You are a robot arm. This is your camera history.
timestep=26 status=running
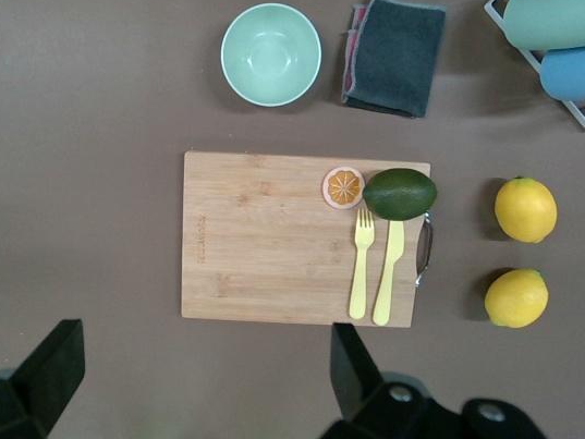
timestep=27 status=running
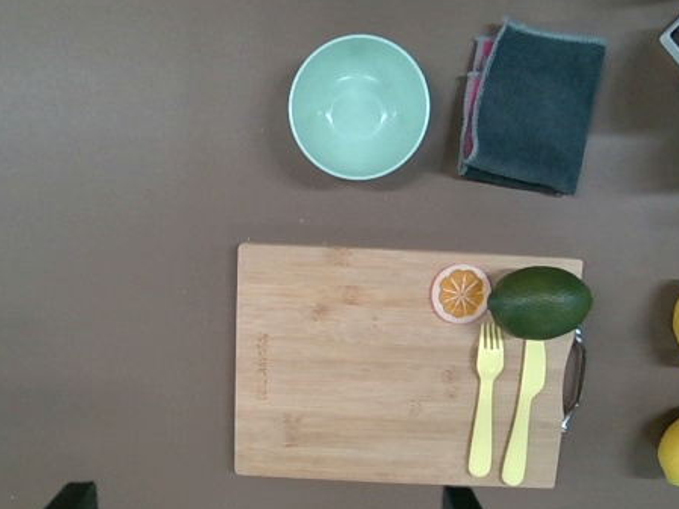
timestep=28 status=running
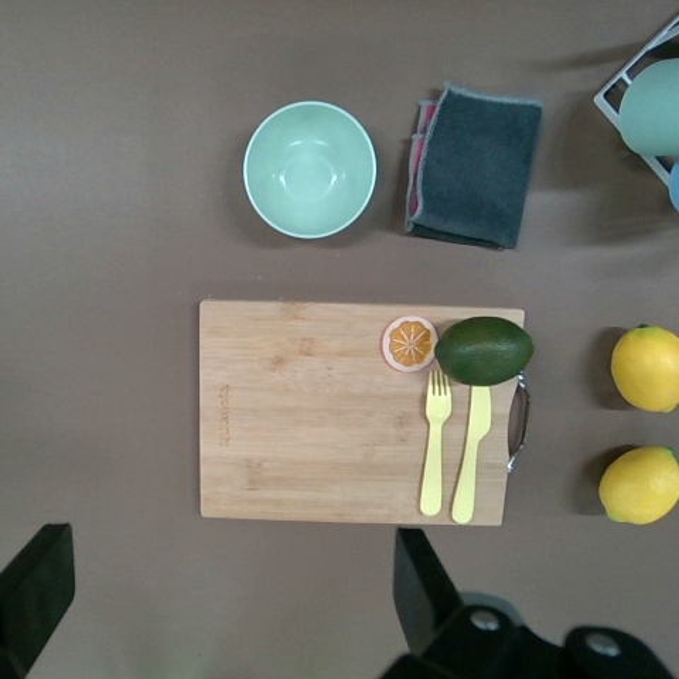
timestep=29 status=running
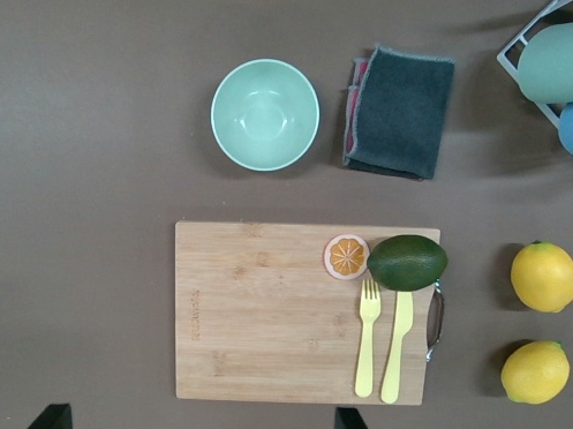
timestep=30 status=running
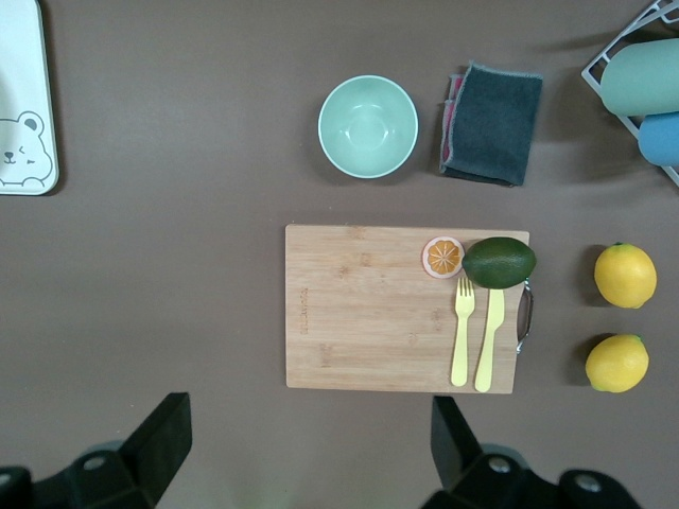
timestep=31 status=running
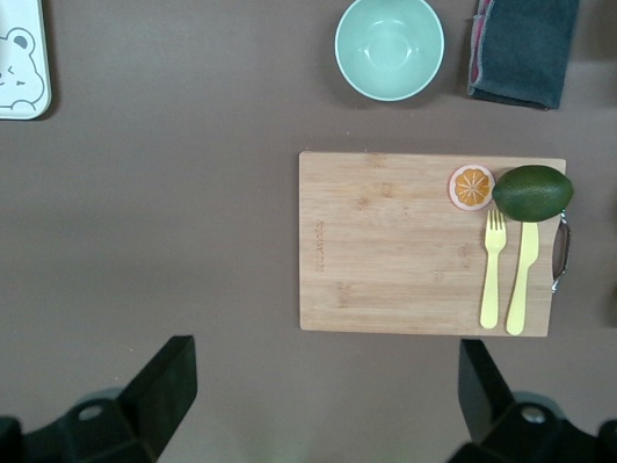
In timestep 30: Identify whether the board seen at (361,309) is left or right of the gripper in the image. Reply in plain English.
Relative to the gripper, the board seen at (361,309) is on the right.
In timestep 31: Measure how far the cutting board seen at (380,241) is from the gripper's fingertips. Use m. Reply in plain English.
From the fingertips, the distance to the cutting board seen at (380,241) comes to 0.412 metres.
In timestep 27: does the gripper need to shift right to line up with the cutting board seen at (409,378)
Yes
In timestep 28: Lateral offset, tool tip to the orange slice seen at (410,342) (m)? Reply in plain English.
To line the gripper up with the orange slice seen at (410,342), it needs to move 0.152 metres to the right.
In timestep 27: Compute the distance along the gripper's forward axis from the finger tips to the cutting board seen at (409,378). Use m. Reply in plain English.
The along-axis distance from the fingertips to the cutting board seen at (409,378) works out to 0.407 metres.
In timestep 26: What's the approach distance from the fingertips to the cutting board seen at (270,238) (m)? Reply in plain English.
Only counting the approach direction, the cutting board seen at (270,238) is forward of the fingertip plane by 0.411 metres.
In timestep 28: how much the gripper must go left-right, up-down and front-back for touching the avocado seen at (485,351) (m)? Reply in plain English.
The hand-frame displacement from the fingertips to the avocado seen at (485,351) is 0.206 metres to the right, 0.012 metres up and 0.336 metres forward.
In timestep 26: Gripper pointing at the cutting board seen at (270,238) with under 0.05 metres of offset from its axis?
No
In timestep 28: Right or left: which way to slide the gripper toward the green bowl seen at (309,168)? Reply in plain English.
For alignment with the green bowl seen at (309,168), the direction of travel is right.
